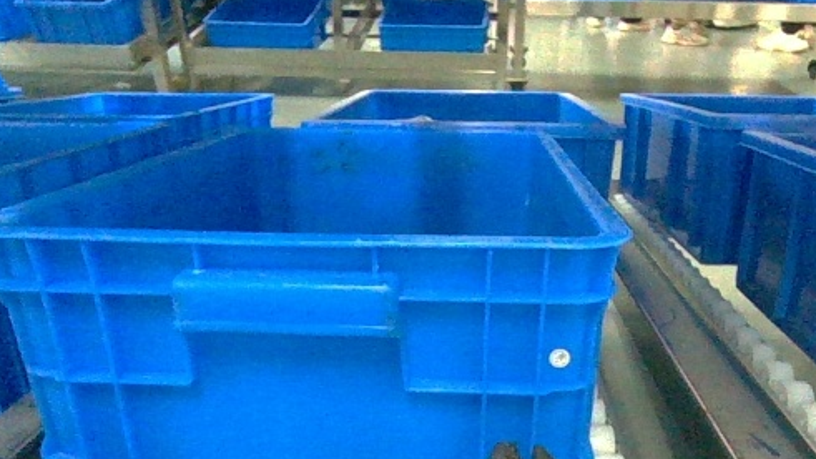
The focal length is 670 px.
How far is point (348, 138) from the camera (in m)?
0.698
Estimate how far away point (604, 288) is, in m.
0.315
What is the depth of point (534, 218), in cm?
66.7
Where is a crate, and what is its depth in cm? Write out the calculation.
Location: (291, 323)
Opposite edges: (12, 316), (602, 316)
Size in the image = 602 - 12 = 590 px
Real size ~ 29.3 cm
Distance from the camera = focal length * real size / size in the image = 670 * 29.3 / 590 = 33.3 cm
